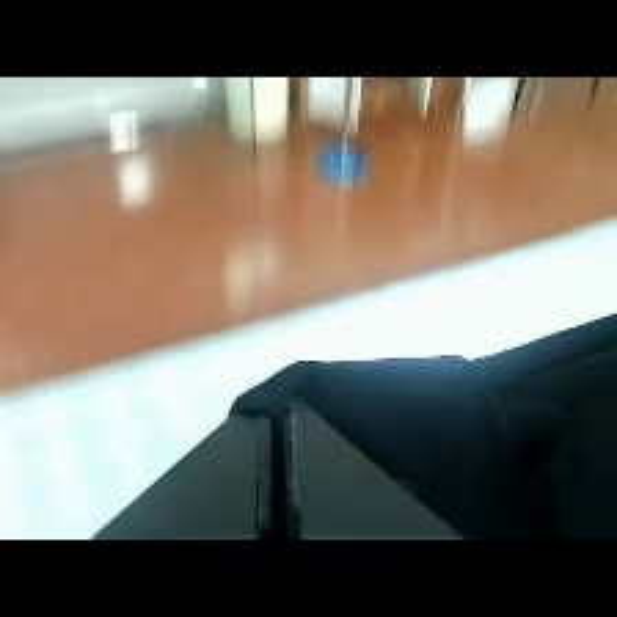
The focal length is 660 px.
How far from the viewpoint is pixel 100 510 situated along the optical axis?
70.9 cm

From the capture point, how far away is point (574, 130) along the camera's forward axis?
1.27m

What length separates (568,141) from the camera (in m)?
1.24

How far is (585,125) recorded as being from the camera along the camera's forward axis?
1281 mm
